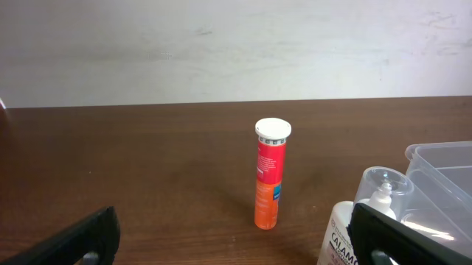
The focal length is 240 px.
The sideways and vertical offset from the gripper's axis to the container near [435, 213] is 20.4 centimeters to the right and 10.9 centimeters down.
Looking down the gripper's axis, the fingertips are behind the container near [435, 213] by 11.2 centimeters.
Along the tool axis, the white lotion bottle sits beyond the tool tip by 6.8 centimeters.
